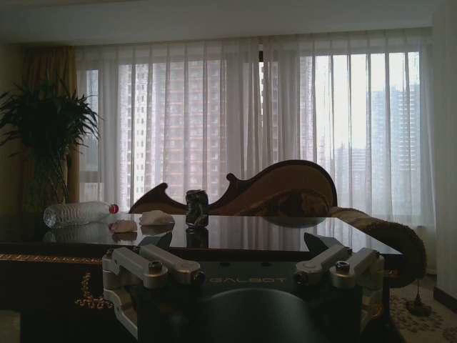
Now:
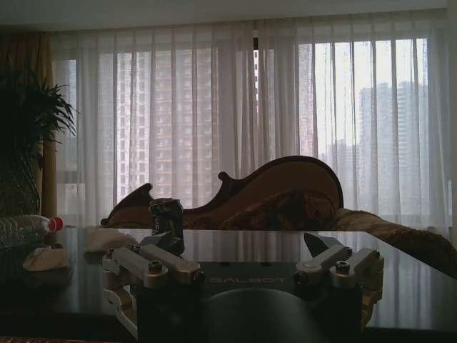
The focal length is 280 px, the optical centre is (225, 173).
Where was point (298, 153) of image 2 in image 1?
[298, 156]
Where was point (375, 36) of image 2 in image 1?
[371, 50]
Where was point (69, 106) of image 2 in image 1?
[94, 113]
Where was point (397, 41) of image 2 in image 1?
[390, 55]
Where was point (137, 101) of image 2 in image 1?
[153, 109]
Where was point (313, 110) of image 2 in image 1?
[312, 117]
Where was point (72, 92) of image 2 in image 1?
[94, 100]
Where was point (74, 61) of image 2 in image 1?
[97, 71]
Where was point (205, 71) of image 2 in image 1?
[214, 80]
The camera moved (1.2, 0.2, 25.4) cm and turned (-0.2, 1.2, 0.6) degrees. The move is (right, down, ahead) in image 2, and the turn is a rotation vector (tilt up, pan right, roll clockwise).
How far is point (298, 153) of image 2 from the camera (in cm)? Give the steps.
Same point in image 1: (298, 156)
Lens distortion: small
Corrected for the turn = (298, 156) rotated by (0.2, -1.2, -0.6) degrees = (292, 154)
Disparity in x = 292 − 298 = -6 px, too small to triangulate
Depth by eye ≈ 249.6 cm
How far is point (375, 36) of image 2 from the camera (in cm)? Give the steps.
Same point in image 1: (371, 50)
Lens distortion: small
Corrected for the turn = (371, 50) rotated by (0.2, -1.2, -0.6) degrees = (363, 49)
Disparity in y = 49 − 36 = 13 px
Pixels from centre = 49 − 173 = -124 px
Depth = (focal length × move down − pixels from centre × move ahead) / disparity = (280 × 0.2 − (-124) × 25.4) / 13 = (56 − (-3149.6)) / 13 = 3205.6 / 13 = 246.6 cm
